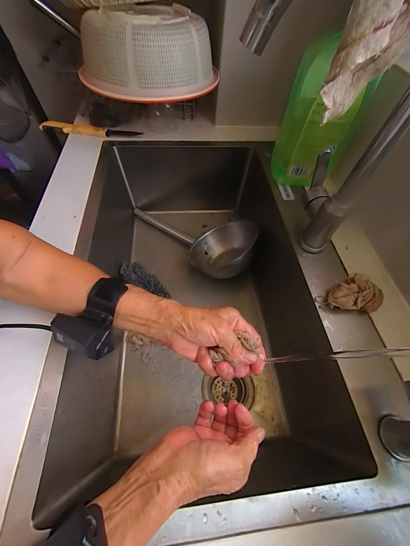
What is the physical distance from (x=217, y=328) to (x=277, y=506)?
18.1 cm

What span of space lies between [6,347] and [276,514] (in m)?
0.355

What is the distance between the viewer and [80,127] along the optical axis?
1.718 ft

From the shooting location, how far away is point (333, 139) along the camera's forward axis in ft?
1.285

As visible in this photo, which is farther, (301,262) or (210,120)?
(210,120)

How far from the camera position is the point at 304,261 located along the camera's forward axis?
0.382 metres

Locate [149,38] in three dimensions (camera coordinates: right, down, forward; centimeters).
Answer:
(-9.0, -38.3, 35.6)

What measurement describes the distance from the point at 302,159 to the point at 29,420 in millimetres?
577

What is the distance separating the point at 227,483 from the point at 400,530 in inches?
6.91

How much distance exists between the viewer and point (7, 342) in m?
0.278

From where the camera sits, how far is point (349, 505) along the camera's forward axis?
220 mm

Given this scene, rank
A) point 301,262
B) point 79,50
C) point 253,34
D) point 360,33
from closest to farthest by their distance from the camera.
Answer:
point 360,33 → point 253,34 → point 301,262 → point 79,50

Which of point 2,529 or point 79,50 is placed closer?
point 2,529

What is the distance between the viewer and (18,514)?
0.202 m

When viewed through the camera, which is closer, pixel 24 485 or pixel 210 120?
pixel 24 485

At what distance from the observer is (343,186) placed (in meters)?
0.306

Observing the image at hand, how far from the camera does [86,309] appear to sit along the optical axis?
0.258 m

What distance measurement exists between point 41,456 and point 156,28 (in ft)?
1.999

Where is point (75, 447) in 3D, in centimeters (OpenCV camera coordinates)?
(-16.4, 22.2, 27.8)

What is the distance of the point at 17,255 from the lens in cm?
23.7

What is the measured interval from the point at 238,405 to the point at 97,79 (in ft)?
1.938

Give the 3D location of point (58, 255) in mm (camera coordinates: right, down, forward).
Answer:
(-182, -21, 271)

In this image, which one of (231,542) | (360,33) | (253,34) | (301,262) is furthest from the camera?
(301,262)
